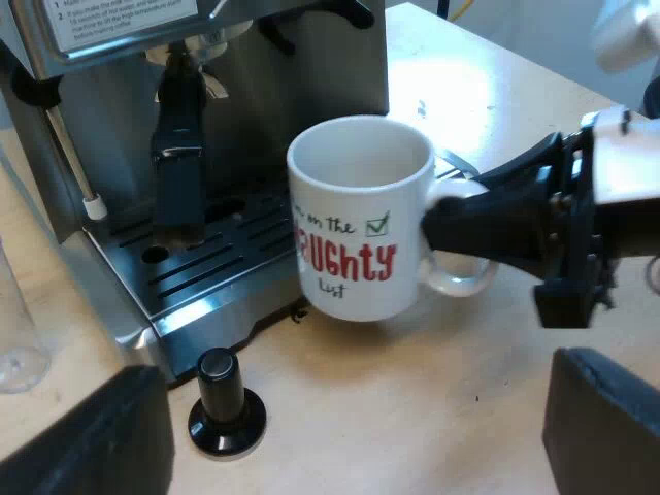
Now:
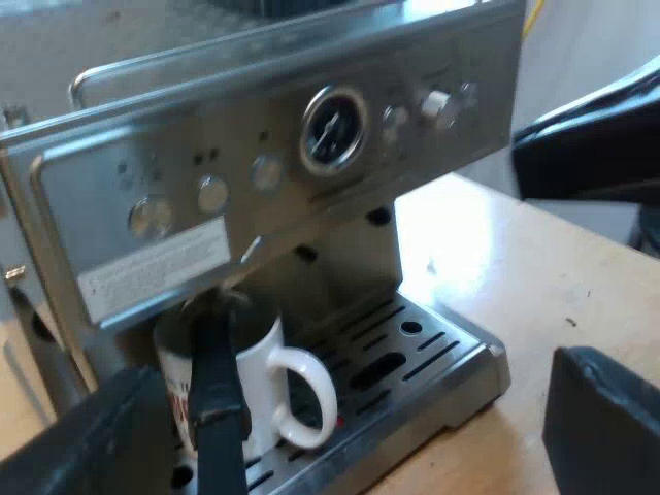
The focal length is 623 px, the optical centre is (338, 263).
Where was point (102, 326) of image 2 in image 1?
[70, 56]
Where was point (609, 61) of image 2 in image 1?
out of view
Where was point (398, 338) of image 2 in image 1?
hidden
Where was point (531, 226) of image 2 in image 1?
[527, 78]
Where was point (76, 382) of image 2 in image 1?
[58, 157]
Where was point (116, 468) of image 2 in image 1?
on the gripper
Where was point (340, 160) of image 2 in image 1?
out of view
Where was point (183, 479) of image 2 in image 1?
[156, 257]
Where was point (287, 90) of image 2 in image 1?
out of view
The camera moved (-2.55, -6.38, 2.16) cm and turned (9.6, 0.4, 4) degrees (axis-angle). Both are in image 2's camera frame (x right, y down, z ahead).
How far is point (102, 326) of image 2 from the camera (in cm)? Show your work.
In image 1: (70, 56)
Lens distortion: small
With the camera's turn undone = (70, 56) rotated by (-9.6, -0.4, -4) degrees = (65, 185)
Shift in y = 185 - 326 = -141 px
Pixels from centre = 185 - 263 = -78 px
Depth = (focal length * move down - pixels from centre * move ahead) / shift = (623 * (-6.38) - (-78) * 2.16) / (-141) = (-3974.74 - (-168.48)) / (-141) = -3806.26 / (-141) = 27.0 cm
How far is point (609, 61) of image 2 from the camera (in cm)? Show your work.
In image 1: out of view, so can't triangulate
Depth by eye ≈ 127.3 cm
